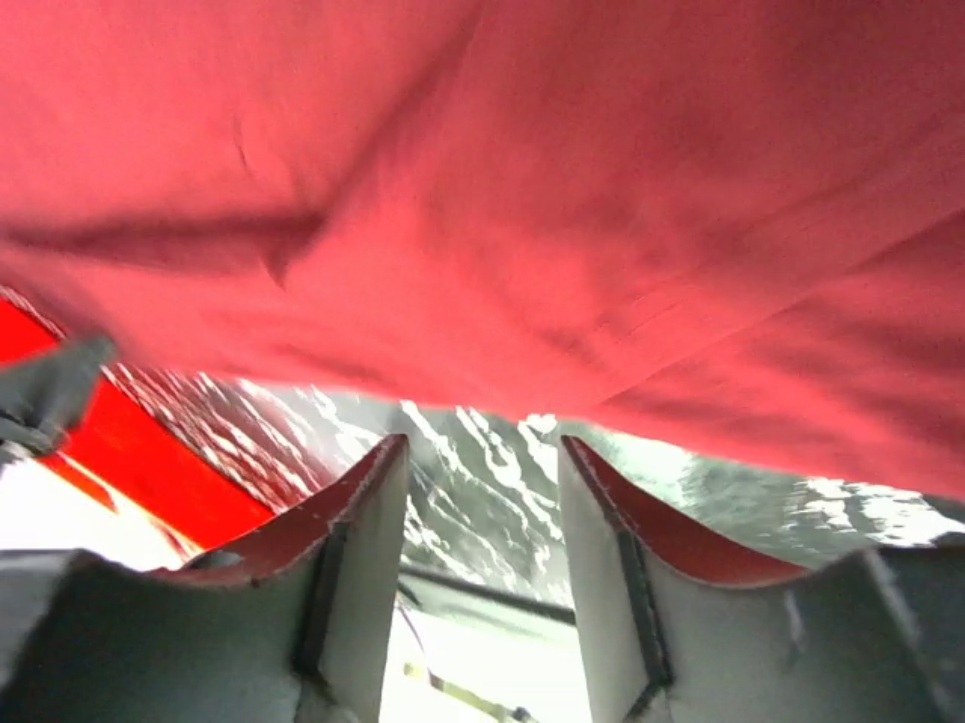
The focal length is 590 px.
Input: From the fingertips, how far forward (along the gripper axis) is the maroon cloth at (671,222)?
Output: 3.5 centimeters along the approach axis.
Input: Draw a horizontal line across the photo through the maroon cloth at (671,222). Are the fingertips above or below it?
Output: The fingertips appear below the maroon cloth at (671,222) in the photo.
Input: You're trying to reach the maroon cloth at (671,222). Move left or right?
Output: right
